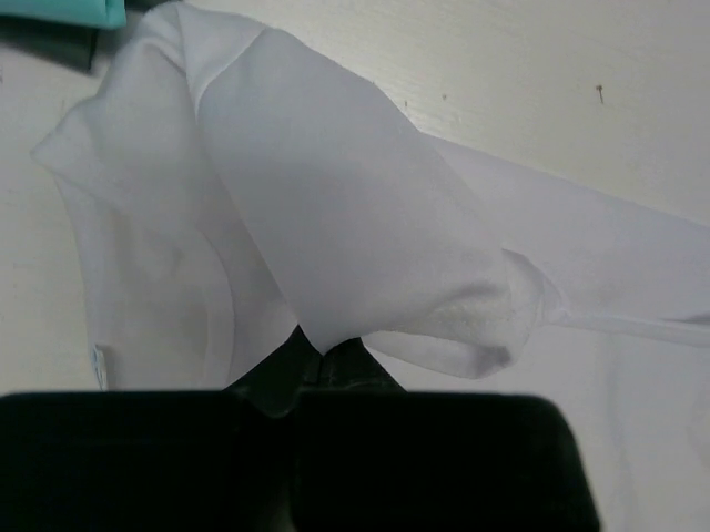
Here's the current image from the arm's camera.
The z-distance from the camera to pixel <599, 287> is twenty-five centimetres.
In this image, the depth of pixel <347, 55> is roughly twenty-one centimetres.
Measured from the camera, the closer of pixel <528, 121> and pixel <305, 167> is pixel <305, 167>.
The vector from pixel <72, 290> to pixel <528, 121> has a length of twenty-five centimetres.
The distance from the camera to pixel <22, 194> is nineteen centimetres.
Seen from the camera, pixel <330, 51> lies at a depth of twenty centimetres.
